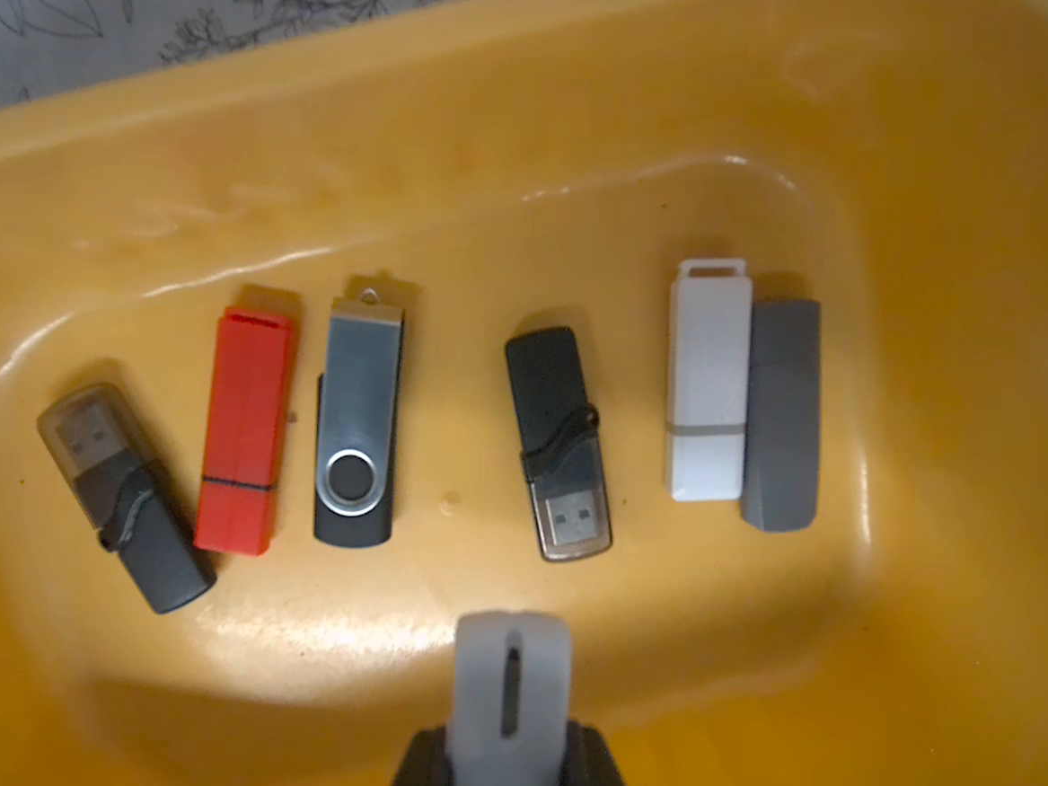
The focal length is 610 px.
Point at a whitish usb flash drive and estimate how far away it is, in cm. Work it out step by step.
Pixel: (509, 680)
Edge pixels: (449, 780), (562, 784)
Size in the image = sqrt((562 - 449)^2 + (784 - 780)^2) = 113 px
Real size ≈ 1.4 cm
Depth = focal length * real size / size in the image = 610 * 1.4 / 113 = 7.6 cm
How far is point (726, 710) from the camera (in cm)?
16.3
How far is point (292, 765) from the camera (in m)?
0.168
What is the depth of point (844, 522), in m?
0.163
